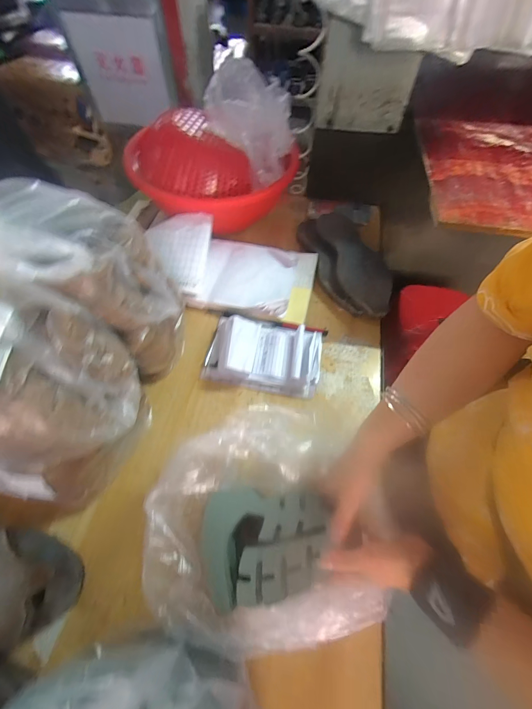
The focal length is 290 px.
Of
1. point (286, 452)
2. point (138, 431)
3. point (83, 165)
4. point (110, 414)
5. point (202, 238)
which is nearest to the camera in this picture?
point (110, 414)

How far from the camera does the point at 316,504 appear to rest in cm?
38.2

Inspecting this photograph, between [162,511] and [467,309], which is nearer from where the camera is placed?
[467,309]

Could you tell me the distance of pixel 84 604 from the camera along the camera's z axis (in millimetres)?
379

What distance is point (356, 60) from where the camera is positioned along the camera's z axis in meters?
0.586

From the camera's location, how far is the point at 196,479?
33.8 centimetres

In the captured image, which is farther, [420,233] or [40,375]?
[420,233]

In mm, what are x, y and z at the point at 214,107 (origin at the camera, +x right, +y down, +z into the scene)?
(-112, -541, 636)

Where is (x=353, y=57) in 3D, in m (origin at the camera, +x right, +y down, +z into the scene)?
(0.174, -0.594, 0.579)

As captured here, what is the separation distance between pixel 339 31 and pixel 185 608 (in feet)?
3.094

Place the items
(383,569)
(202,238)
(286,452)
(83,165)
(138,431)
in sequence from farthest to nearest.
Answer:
(83,165)
(202,238)
(138,431)
(286,452)
(383,569)

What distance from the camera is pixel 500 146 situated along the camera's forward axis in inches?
22.98

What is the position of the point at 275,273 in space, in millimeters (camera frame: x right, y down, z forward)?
(21, -186, 669)

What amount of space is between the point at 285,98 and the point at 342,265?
476 millimetres

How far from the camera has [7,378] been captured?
10.91 inches

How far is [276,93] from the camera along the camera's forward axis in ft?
2.313

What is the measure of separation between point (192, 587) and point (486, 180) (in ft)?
2.504

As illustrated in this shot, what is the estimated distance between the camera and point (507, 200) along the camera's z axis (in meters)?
0.476

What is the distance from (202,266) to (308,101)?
875 mm

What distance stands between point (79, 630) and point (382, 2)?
1.030 meters

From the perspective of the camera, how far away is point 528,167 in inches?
20.90

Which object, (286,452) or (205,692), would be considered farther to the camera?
(286,452)

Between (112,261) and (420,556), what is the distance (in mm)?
494
